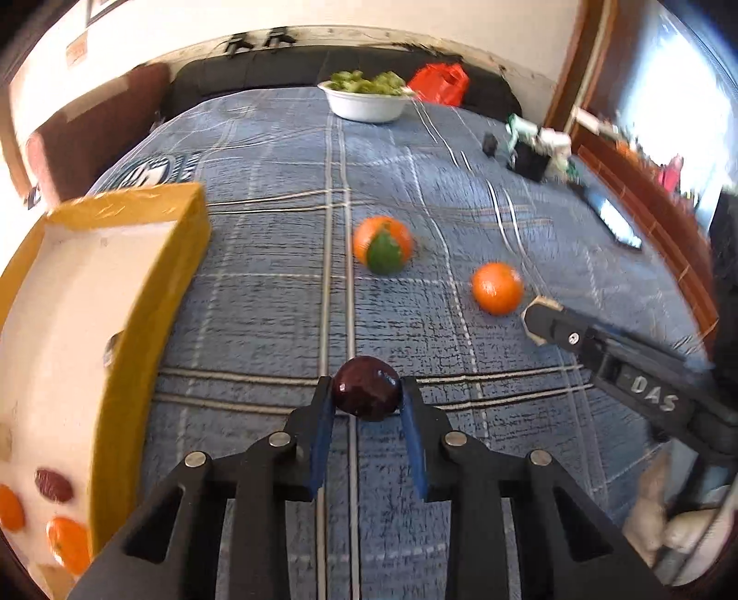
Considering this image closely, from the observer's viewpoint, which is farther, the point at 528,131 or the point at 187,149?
the point at 528,131

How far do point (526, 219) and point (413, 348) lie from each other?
172 mm

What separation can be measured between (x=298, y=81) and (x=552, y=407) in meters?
1.45

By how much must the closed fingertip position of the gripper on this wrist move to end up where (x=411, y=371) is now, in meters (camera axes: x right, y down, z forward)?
(0.023, -0.004, 0.012)

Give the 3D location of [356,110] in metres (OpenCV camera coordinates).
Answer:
(-0.016, -0.284, 0.330)

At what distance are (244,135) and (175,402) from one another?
33.2cm

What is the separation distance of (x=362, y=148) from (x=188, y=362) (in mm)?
254

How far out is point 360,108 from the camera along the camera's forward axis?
0.33 m

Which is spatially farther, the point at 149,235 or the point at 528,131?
the point at 528,131

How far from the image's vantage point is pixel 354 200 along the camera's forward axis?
216 millimetres

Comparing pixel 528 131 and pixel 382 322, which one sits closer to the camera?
pixel 382 322

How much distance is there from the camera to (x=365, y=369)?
11.1cm

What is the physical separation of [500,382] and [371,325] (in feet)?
0.26

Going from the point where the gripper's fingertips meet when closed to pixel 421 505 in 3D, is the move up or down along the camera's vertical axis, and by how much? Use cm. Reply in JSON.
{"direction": "down", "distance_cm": 5.1}

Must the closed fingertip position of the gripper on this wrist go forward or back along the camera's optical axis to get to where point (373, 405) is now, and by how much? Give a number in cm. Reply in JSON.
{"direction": "back", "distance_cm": 2.4}

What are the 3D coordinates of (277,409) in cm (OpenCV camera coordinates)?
(-4.2, 4.6, 12.3)

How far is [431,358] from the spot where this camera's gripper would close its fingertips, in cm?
4.0

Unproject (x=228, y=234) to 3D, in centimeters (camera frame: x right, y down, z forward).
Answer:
(-10.2, -5.6, 18.5)

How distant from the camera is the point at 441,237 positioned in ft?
0.66

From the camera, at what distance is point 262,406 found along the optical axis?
122mm

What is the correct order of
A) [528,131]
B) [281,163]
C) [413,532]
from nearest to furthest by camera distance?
[413,532], [281,163], [528,131]

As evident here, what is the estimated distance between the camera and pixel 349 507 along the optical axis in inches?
3.95

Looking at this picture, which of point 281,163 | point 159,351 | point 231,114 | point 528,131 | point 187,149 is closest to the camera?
point 159,351

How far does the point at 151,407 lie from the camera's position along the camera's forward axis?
108mm

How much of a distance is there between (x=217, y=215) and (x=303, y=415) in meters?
0.18

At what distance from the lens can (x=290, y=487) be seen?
63mm

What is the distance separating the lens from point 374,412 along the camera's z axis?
108 mm
